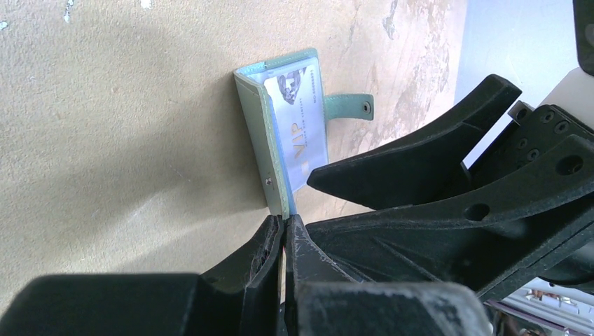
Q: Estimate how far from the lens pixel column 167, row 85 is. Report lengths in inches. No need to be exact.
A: 6 in
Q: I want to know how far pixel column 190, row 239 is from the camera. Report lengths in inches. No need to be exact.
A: 7 in
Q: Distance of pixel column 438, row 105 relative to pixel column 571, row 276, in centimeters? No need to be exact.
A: 45 cm
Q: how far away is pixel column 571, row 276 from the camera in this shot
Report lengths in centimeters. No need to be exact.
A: 14 cm
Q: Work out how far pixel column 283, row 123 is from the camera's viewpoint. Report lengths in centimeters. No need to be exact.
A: 21 cm
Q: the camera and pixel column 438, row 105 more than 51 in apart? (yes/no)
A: no
